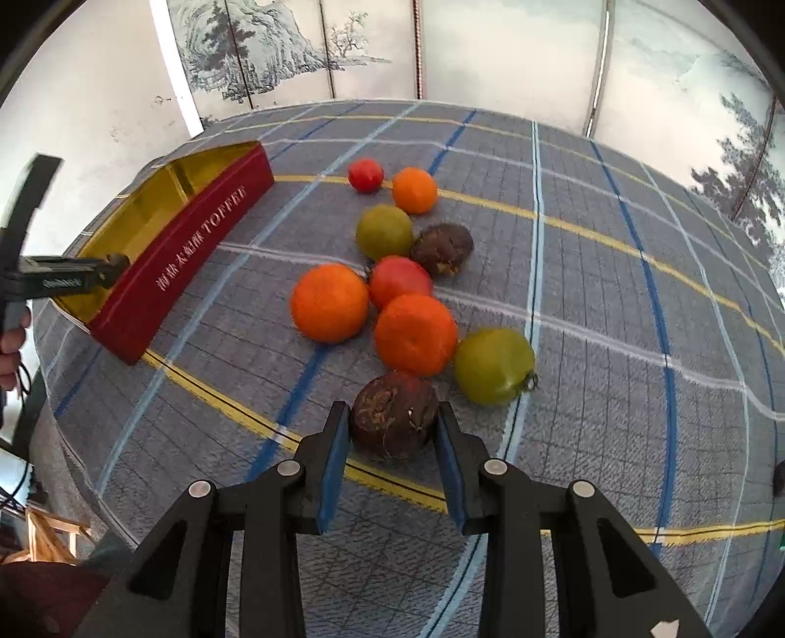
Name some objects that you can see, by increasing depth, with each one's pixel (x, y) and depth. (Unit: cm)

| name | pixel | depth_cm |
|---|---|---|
| green tomato | [492, 366] | 11.5 |
| red tomato | [393, 276] | 14.9 |
| red toffee box | [134, 309] | 15.1 |
| green tomato | [382, 230] | 16.9 |
| red tomato | [366, 175] | 22.6 |

